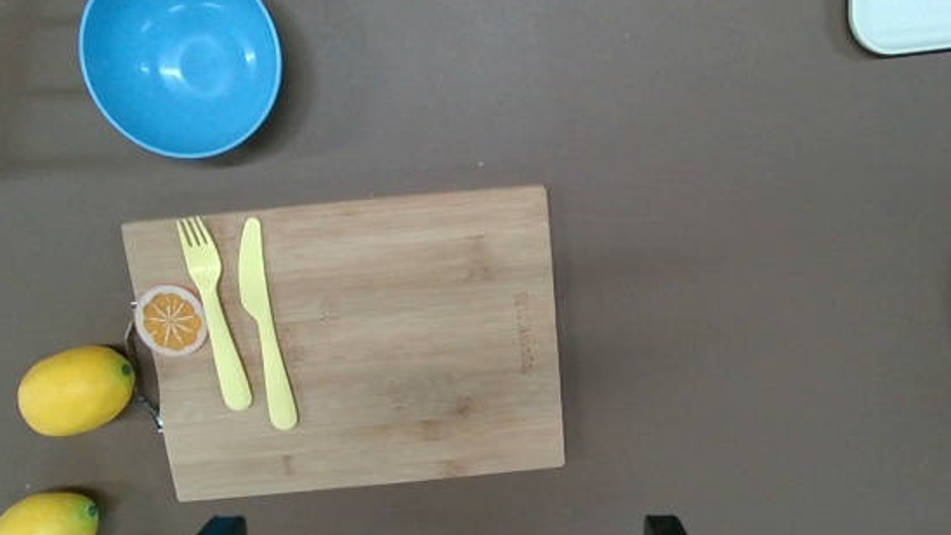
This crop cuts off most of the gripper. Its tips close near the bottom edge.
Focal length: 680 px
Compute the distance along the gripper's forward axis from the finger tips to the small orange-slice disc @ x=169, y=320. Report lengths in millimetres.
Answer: 364 millimetres in the pointing direction.
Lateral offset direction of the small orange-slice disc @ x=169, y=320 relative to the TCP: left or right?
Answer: Left.
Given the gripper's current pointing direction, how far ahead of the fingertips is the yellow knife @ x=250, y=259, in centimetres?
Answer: That'd be 36.2 centimetres.
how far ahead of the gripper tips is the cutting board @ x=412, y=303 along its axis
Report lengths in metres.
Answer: Around 0.375 metres forward.
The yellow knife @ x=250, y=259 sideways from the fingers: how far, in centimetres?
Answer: Should be 17.6 centimetres left.
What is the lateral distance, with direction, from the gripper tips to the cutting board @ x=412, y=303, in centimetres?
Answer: Something like 5.2 centimetres left.
